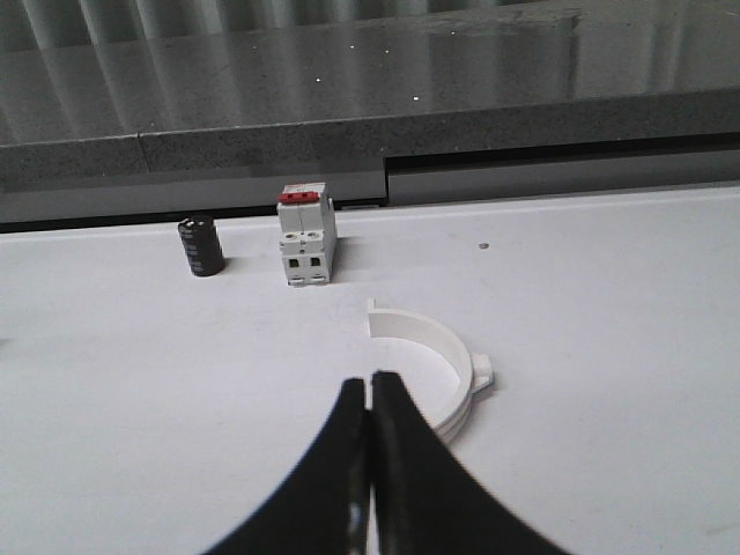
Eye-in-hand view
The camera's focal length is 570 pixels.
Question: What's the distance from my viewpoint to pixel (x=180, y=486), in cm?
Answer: approx. 31.1cm

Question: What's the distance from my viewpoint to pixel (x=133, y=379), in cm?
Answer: approx. 39.0cm

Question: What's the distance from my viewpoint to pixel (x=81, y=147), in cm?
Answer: approx. 54.7cm

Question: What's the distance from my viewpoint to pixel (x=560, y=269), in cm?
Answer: approx. 45.3cm

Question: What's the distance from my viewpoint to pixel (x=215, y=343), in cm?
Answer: approx. 41.4cm

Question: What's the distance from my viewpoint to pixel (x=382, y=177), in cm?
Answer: approx. 56.3cm

